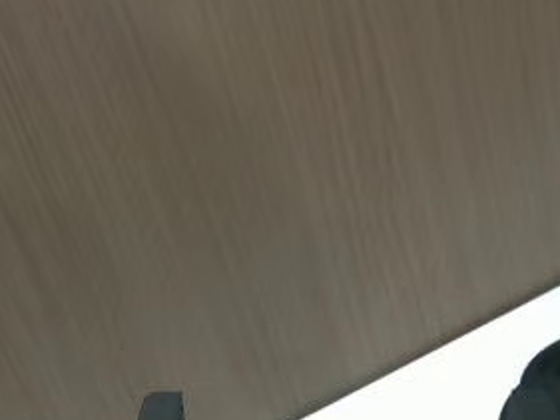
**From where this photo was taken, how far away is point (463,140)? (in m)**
About 0.471 m

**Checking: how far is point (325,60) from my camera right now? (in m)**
About 0.424 m

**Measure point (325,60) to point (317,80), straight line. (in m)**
About 0.011 m

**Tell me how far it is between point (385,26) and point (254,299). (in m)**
About 0.167 m

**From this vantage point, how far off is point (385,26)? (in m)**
About 0.432 m

